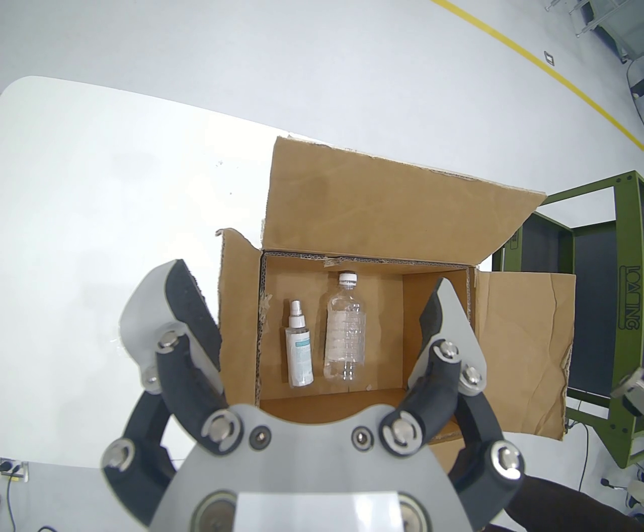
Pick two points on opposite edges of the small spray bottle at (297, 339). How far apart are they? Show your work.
Physical size ~ 13.6 cm
Edges: (294, 299), (301, 386)
Size in the image = sqrt((301 - 294)**2 + (386 - 299)**2) = 87 px
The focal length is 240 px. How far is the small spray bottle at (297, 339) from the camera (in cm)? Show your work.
Distance = focal length * physical size / size in the image = 240 * 13.6 / 87 = 37.5 cm
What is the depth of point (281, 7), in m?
1.108
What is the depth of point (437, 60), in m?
1.394
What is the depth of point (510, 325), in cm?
32.2
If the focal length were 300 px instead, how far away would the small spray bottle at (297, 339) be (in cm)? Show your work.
Distance = focal length * physical size / size in the image = 300 * 13.6 / 87 = 46.9 cm
